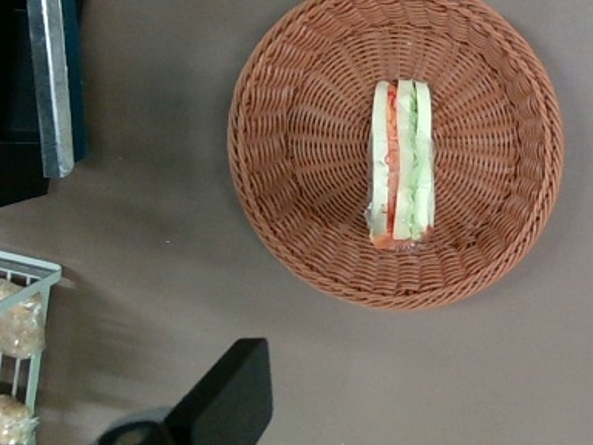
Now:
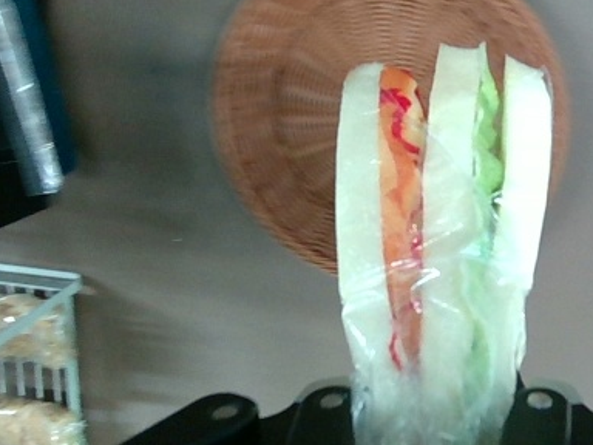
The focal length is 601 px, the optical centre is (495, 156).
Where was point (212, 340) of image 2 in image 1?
[184, 347]
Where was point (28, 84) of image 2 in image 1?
[62, 69]
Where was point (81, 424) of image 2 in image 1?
[33, 421]
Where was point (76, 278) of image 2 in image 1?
[57, 270]
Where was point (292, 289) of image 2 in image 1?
[274, 303]
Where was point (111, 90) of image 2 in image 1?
[130, 89]
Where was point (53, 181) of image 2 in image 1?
[66, 166]
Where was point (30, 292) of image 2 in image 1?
[9, 278]
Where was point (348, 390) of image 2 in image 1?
on the gripper
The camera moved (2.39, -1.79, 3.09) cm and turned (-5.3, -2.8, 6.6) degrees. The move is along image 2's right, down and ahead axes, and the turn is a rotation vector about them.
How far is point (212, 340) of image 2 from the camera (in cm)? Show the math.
In image 1: (184, 347)
Lens distortion: small
Without the rotation = (184, 347) rotated by (5.3, 2.8, -6.6) degrees = (247, 315)
Shift in x = 247 - 212 = 35 px
Pixels from centre = 247 - 495 = -248 px
Depth = (focal length * move right - pixels from centre * move ahead) / shift = (601 * 2.39 - (-248) * 3.09) / 35 = (1436.39 - (-766.32)) / 35 = 2202.71 / 35 = 62.9 cm
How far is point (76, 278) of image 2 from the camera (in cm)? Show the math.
In image 1: (57, 270)
Lens distortion: small
Without the rotation = (57, 270) rotated by (5.3, 2.8, -6.6) degrees = (119, 256)
Shift in x = 119 - 76 = 43 px
Pixels from centre = 119 - 495 = -376 px
Depth = (focal length * move right - pixels from centre * move ahead) / shift = (601 * 2.39 - (-376) * 3.09) / 43 = (1436.39 - (-1161.84)) / 43 = 2598.23 / 43 = 60.4 cm
